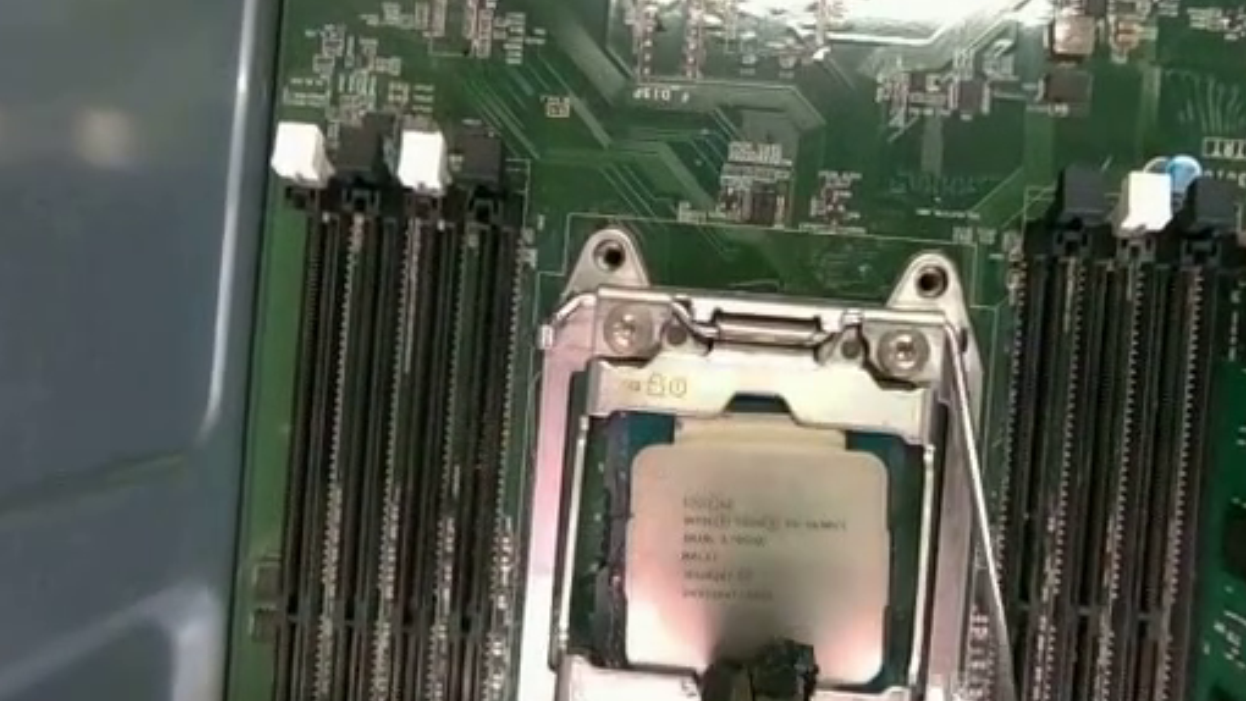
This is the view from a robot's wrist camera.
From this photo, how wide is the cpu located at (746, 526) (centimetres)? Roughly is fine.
4 centimetres
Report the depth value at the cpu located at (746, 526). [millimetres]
162 millimetres
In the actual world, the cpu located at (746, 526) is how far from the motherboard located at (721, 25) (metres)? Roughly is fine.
0.09 metres
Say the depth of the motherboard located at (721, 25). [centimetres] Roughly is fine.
17 centimetres
